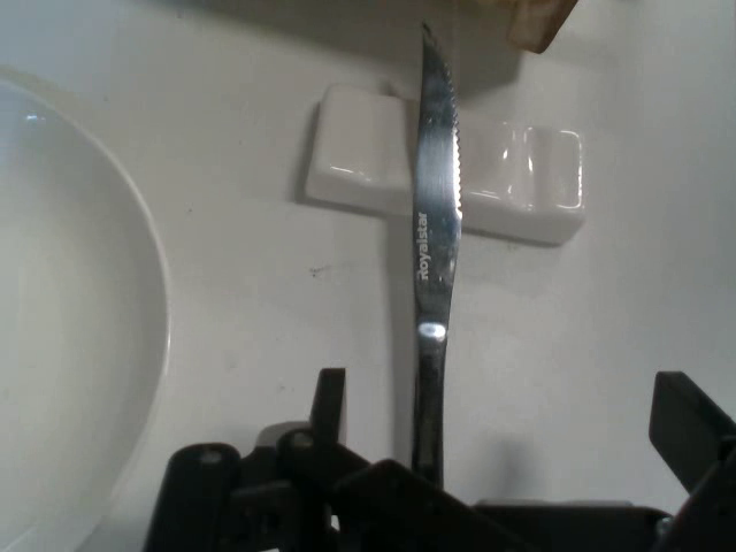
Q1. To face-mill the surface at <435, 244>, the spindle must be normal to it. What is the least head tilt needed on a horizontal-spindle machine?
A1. 77°

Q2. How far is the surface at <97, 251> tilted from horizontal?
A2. 26°

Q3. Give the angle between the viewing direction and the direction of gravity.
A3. 18°

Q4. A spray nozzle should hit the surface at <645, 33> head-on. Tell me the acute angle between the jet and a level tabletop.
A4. 90°

